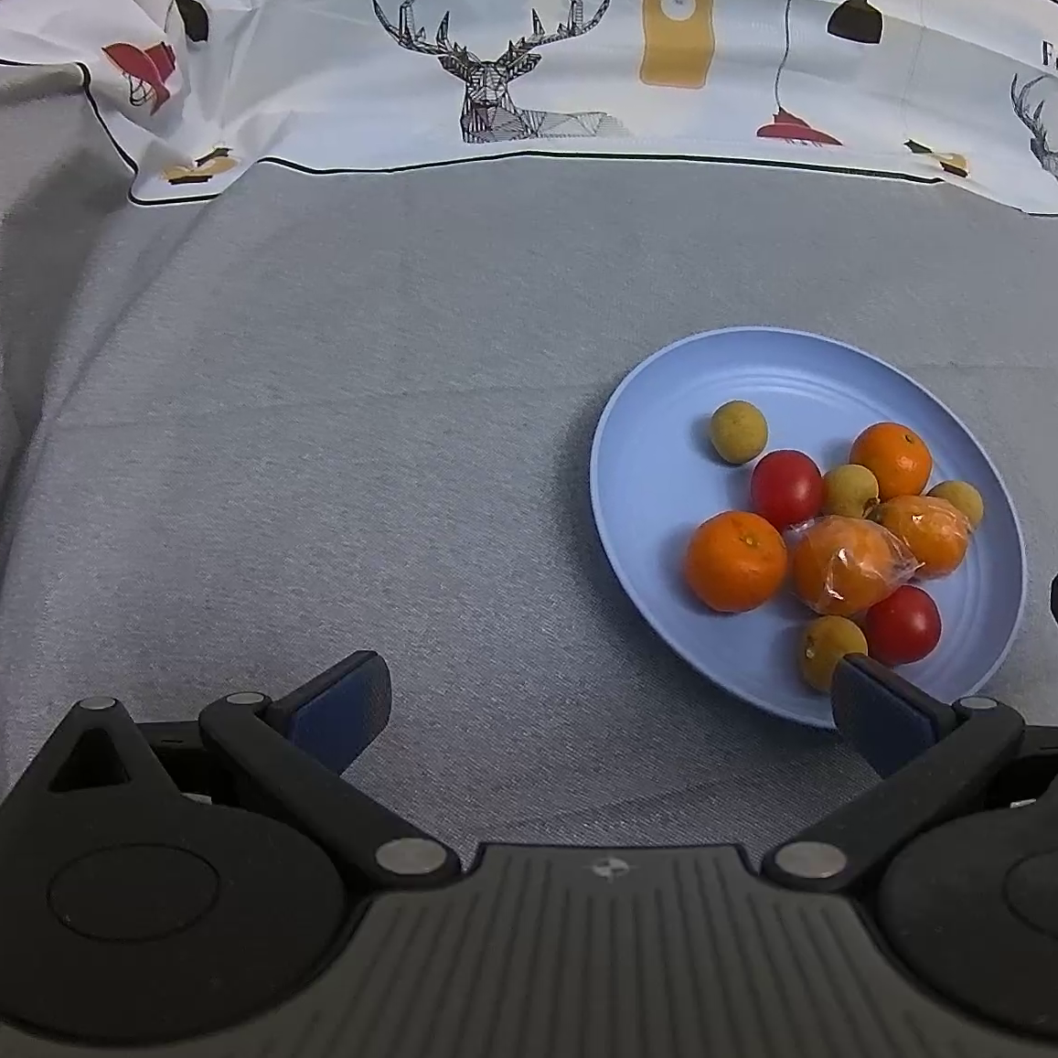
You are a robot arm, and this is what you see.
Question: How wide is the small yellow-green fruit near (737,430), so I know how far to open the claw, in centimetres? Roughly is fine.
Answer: 3cm

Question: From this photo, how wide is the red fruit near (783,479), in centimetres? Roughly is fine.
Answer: 3cm

